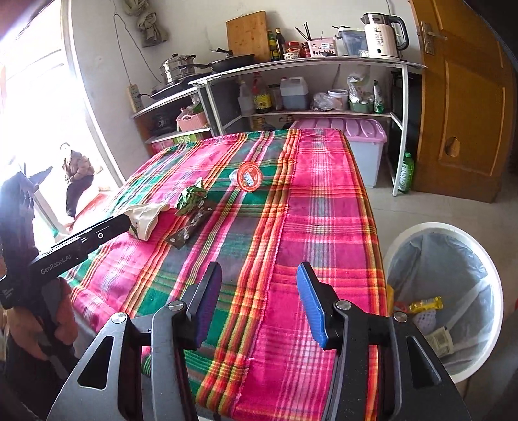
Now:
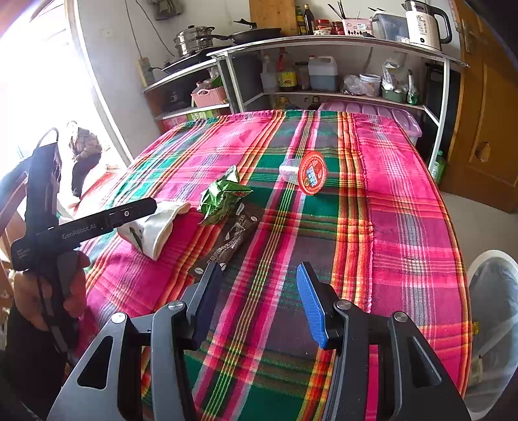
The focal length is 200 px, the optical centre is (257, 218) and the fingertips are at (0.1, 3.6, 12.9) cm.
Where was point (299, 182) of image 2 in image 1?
[239, 183]
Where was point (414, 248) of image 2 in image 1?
[321, 218]
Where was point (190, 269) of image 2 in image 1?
[167, 239]
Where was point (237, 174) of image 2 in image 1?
[203, 183]
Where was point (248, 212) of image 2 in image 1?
[206, 205]
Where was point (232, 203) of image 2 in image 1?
[197, 200]
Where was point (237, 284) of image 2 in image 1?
[195, 246]
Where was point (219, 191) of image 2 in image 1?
[187, 192]
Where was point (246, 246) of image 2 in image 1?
[203, 225]
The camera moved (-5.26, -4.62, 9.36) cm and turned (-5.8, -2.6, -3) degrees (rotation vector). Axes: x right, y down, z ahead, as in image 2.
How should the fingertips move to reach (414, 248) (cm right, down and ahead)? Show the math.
In image 1: (321, 218)
Lens distortion: too large to triangulate
Depth ≈ 13.7 cm
Right of the camera ≈ 14.1 cm
Down from the camera ≈ 2.8 cm
From the fingertips = (right, down, depth) - fingertips = (14.1, 2.8, 13.7) - (0.1, 3.6, 12.9) = (14.0, -0.8, 0.8) cm
Between the fingers? no
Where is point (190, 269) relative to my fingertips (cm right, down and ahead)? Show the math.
In image 1: (167, 239)
Lens distortion: small
With the camera's turn undone = (167, 239) rotated by (5.8, 2.6, 3) degrees = (178, 214)
Shift in y = 214 - 269 = -55 px
Pixels from centre = 214 - 218 = -4 px
Depth = (focal length · move down - pixels from centre · move ahead) / shift = (200 · (-4.62) - (-4) · 9.36) / (-55) = (-924 - (-37.44)) / (-55) = -886.56 / (-55) = 16.1 cm
Right of the camera ≈ -5.8 cm
Down from the camera ≈ 4.4 cm
From the fingertips = (right, down, depth) - fingertips = (-5.8, 4.4, 16.1) - (0.1, 3.6, 12.9) = (-5.9, 0.8, 3.2) cm
Between the fingers? no
